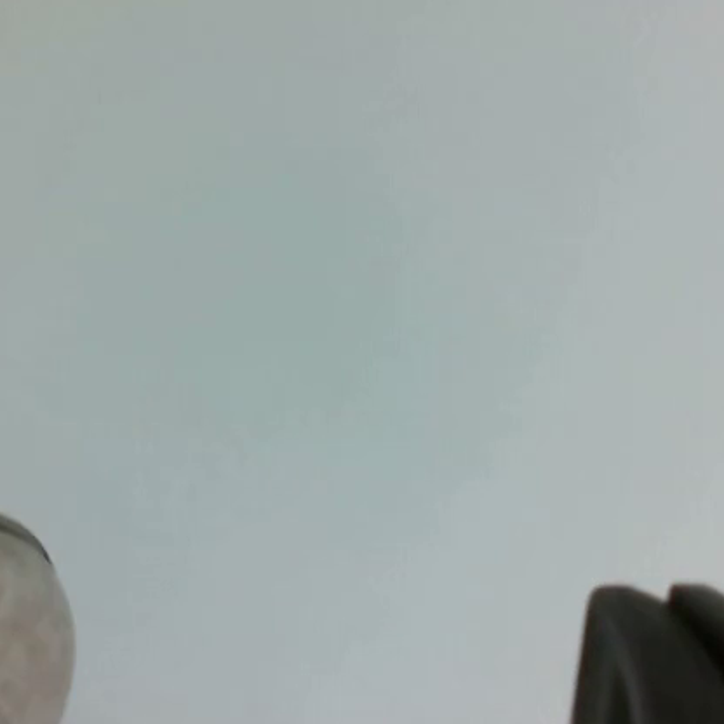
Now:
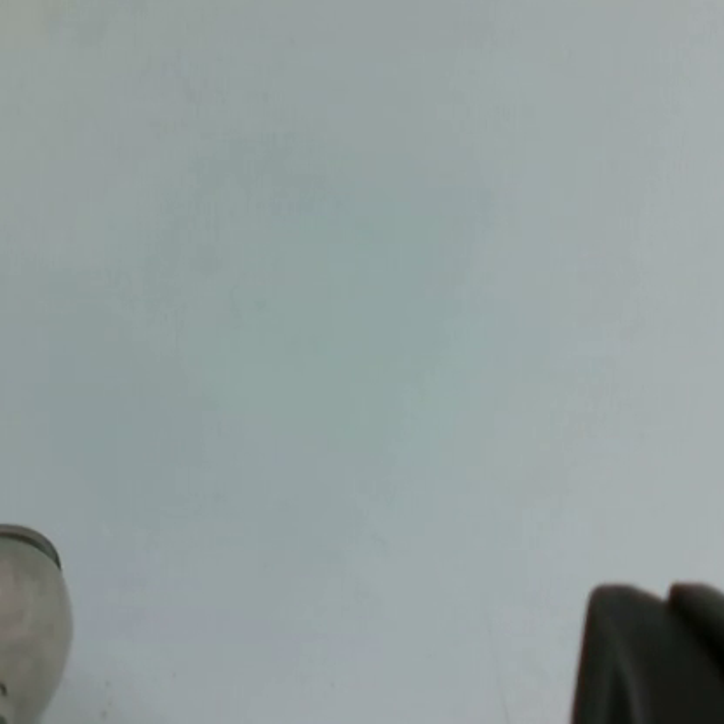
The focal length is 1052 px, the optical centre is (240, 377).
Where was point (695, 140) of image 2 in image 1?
[655, 292]
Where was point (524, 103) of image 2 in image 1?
[491, 257]
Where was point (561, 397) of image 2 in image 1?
[541, 540]
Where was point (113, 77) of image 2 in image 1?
[100, 234]
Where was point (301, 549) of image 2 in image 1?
[292, 693]
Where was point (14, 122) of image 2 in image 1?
[6, 276]
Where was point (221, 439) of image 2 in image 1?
[210, 582]
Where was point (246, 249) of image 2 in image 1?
[230, 395]
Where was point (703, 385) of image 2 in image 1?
[679, 529]
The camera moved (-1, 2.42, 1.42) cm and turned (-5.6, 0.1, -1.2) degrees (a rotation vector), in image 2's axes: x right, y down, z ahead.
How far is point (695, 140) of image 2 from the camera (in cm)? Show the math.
Match in image 1: (655, 292)
Lens distortion: small
Corrected for the turn = (655, 292) rotated by (5.6, -0.1, 1.2) degrees = (661, 196)
Disparity in y = 196 - 140 = 56 px
Pixels from centre = 196 - 377 = -181 px
Depth = (focal length · move down - pixels from centre · move ahead) / disparity = (1052 · 2.42 - (-181) · 1.42) / 56 = (2545.84 - (-257.02)) / 56 = 2802.86 / 56 = 50.1 cm
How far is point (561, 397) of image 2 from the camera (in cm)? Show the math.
Match in image 1: (541, 540)
Lens distortion: small
Corrected for the turn = (541, 540) rotated by (5.6, -0.1, 1.2) degrees = (533, 442)
Disparity in y = 442 - 397 = 45 px
Pixels from centre = 442 - 377 = 65 px
Depth = (focal length · move down - pixels from centre · move ahead) / disparity = (1052 · 2.42 - 65 · 1.42) / 45 = (2545.84 - 92.3) / 45 = 2453.54 / 45 = 54.5 cm
